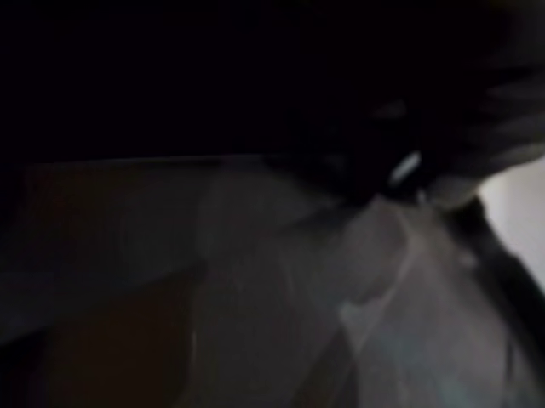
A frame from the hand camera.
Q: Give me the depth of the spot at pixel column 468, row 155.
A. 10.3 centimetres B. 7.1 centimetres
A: B.
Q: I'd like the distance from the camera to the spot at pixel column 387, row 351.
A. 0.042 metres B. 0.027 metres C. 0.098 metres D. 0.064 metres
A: D.
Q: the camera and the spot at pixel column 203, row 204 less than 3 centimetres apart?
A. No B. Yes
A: A.
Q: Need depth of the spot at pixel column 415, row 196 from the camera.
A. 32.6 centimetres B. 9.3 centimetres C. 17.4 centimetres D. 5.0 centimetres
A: B.
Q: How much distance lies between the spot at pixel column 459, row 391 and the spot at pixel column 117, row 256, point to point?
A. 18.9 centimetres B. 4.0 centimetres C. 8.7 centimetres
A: C.
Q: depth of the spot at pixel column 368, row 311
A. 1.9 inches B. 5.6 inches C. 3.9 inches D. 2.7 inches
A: D.
